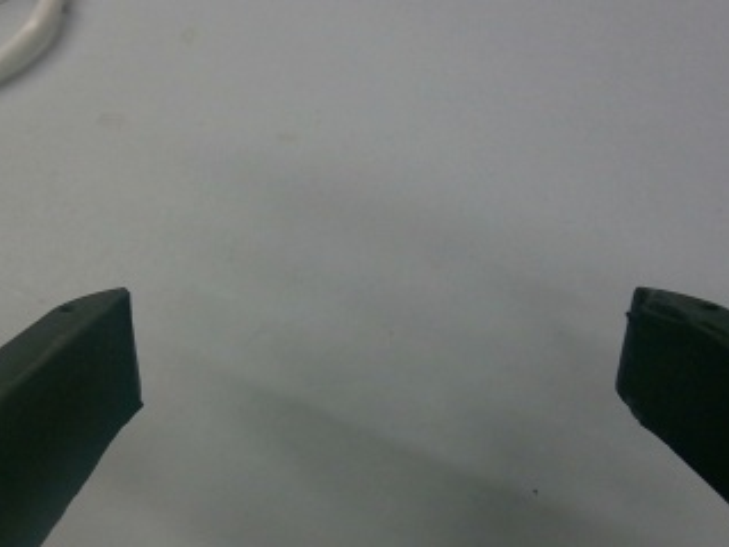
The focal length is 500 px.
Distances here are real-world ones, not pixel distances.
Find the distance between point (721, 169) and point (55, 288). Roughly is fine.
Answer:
Approximately 8 inches.
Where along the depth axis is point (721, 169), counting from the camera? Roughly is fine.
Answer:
6 inches from the camera.
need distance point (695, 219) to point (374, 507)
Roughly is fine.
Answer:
That's roughly 5 inches.
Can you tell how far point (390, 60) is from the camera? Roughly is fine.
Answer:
I'd say 7 inches.
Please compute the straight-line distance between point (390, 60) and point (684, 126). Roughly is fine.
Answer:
Just about 4 inches.
